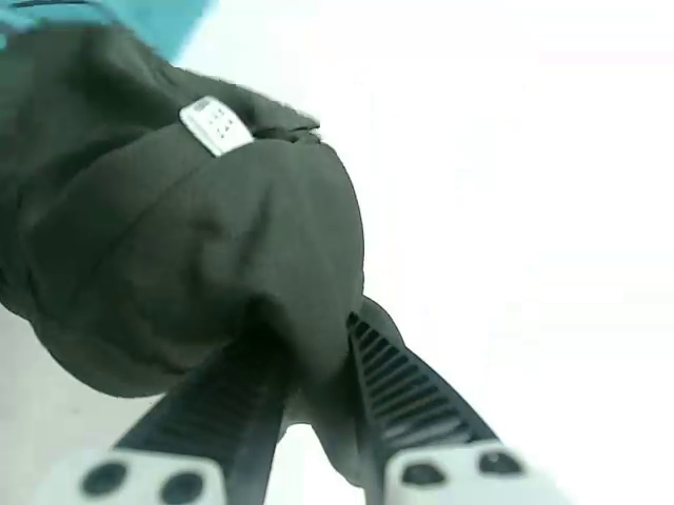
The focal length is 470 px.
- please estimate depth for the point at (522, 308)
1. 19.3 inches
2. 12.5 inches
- 2.
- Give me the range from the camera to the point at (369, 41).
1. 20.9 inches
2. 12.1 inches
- 2.
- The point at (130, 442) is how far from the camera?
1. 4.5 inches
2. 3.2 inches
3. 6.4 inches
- 2.
